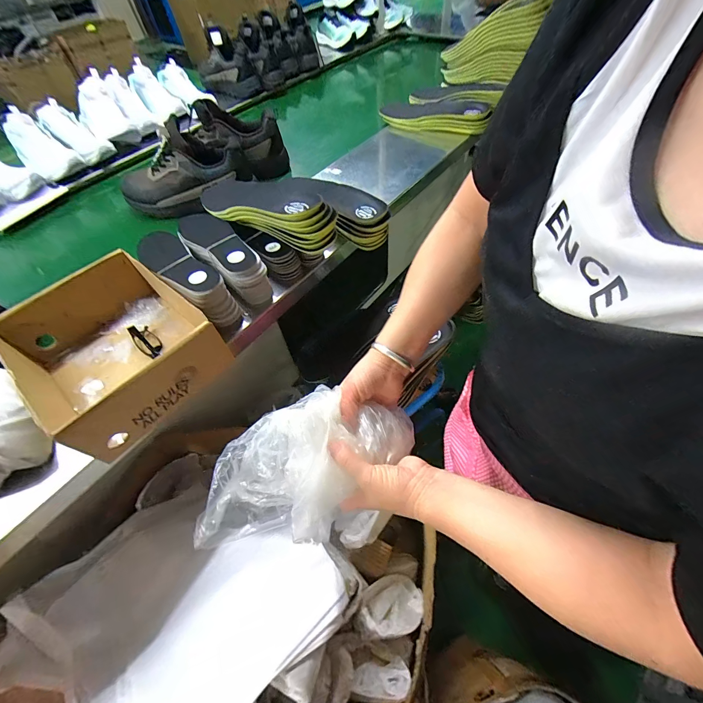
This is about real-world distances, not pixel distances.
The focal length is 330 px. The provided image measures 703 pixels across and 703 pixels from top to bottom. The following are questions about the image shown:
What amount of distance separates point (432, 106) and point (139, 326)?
3.360 feet

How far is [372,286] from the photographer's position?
3.976 feet

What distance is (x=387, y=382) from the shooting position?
1.259 ft

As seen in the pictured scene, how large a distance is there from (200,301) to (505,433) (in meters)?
0.443

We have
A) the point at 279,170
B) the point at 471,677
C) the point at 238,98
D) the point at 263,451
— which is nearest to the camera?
the point at 263,451

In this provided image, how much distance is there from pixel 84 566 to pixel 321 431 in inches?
22.33

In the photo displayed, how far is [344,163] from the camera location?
33.91 inches

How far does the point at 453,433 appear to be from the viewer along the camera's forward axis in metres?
0.617

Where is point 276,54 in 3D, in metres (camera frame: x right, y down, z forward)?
(-0.288, -1.147, 1.281)

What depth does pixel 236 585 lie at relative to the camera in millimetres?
550

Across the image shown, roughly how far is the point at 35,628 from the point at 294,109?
1513mm

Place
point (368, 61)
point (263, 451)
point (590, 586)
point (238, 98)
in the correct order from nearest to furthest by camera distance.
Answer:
point (590, 586) → point (263, 451) → point (238, 98) → point (368, 61)

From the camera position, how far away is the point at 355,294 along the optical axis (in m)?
1.171

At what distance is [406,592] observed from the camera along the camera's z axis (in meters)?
0.733

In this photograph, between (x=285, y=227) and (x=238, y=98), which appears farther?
(x=238, y=98)

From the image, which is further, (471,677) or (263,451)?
(471,677)

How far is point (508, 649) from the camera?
0.756 m

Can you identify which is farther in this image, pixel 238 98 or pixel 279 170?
pixel 238 98

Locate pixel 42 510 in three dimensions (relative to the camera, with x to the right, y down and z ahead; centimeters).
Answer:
(-39.3, 20.3, 42.2)

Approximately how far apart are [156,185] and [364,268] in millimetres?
621

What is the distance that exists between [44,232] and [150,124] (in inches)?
18.72

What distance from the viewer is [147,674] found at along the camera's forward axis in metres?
0.494

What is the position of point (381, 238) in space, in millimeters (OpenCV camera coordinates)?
(57, -215, 634)
